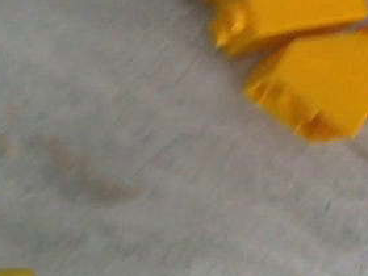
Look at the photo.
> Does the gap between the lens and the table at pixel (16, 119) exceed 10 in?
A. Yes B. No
B. No
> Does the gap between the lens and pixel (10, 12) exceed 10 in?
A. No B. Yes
A. No
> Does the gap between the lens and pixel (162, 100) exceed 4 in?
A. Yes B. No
A. Yes
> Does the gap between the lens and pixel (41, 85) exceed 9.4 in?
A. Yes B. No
B. No
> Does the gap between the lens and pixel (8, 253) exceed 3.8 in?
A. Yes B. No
A. Yes
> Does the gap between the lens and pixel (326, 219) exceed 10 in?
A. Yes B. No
B. No
